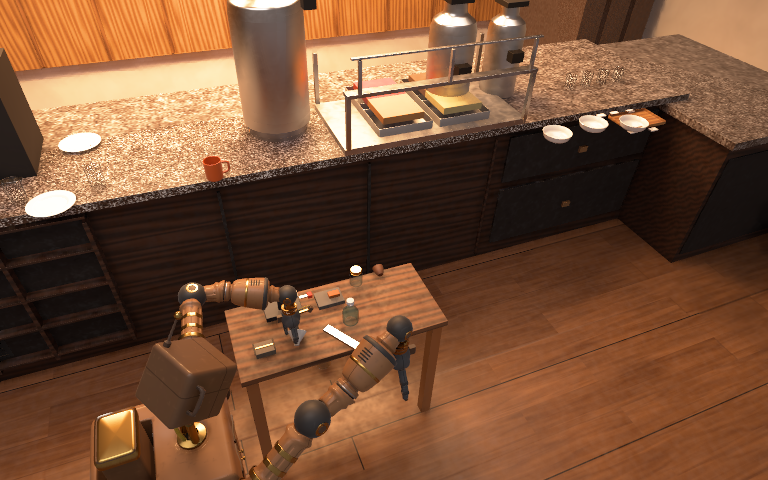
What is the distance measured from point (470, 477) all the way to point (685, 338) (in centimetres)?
167.2

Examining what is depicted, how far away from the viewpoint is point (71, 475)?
2.436 metres

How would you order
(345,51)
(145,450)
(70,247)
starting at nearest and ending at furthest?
(145,450) < (70,247) < (345,51)

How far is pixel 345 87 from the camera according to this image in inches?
122.96

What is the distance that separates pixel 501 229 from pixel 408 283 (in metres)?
1.358

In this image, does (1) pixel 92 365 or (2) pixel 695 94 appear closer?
(1) pixel 92 365

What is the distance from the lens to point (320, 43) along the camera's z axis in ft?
17.594

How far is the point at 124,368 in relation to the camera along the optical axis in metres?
2.895

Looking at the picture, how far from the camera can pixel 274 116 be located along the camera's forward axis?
104.68 inches

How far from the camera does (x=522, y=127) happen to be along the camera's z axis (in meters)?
3.032

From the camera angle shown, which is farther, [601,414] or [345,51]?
[345,51]

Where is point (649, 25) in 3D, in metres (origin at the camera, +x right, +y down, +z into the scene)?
(2.747, -2.219, 5.393)

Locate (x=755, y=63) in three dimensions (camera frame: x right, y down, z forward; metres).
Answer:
(3.207, -1.523, 4.499)

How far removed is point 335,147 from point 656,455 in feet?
7.385

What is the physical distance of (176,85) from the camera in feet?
16.658

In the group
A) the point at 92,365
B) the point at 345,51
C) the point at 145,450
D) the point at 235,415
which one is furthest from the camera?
the point at 345,51

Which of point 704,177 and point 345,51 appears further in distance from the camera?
point 345,51

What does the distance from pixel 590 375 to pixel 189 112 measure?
2.738 metres

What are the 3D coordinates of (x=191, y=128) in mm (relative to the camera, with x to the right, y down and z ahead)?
(-1056, -612, 2860)

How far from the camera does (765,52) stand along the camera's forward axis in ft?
14.450

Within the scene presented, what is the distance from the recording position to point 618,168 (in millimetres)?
3663

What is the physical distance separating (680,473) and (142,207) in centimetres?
289.9

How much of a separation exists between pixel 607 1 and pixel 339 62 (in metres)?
2.690
